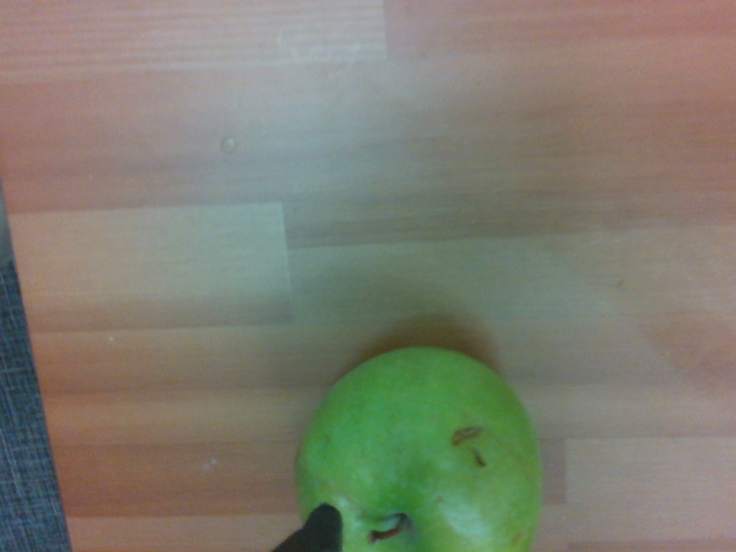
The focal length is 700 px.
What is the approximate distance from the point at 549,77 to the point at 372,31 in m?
0.057

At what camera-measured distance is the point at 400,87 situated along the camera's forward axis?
0.727 feet

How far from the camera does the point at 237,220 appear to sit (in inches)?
9.15

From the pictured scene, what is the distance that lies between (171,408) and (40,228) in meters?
0.076

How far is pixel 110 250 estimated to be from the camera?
23.7cm

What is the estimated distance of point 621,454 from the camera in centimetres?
23.9

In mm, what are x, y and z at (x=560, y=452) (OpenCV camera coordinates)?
(65, 63, 240)

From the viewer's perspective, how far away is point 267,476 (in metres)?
0.249

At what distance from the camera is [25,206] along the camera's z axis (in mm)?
236

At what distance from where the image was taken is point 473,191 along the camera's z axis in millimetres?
225

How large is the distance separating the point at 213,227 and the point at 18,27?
88 mm

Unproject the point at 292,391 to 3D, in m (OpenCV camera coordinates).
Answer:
(-0.027, 0.043, 0.242)

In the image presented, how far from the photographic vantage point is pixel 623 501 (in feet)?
0.796

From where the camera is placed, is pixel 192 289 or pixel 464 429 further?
pixel 192 289

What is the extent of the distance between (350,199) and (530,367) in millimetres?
83

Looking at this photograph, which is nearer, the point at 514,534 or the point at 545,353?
the point at 514,534

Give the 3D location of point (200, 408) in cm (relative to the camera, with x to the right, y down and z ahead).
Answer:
(-5.9, 4.9, 24.6)

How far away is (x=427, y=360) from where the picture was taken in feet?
0.655

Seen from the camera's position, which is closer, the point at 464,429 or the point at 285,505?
the point at 464,429

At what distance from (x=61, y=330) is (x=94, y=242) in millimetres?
34

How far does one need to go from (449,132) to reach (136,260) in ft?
0.370
